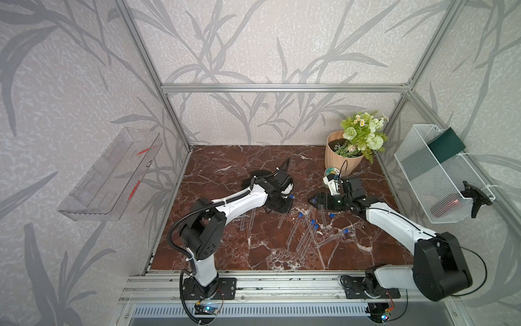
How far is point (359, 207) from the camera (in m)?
0.639
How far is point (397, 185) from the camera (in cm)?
109.5
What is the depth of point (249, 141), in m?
1.256
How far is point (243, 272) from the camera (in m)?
0.815
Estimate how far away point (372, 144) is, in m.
0.866
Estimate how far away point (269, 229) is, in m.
0.900
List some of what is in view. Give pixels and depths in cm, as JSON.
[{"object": "white wire mesh basket", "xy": [415, 155], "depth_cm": 104.6}, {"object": "green white artificial flowers", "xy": [359, 141], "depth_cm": 88.2}]
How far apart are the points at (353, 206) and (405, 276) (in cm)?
21.8
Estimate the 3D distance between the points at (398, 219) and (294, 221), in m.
0.475
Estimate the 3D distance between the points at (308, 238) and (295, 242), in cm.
5.7
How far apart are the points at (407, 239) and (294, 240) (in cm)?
47.6
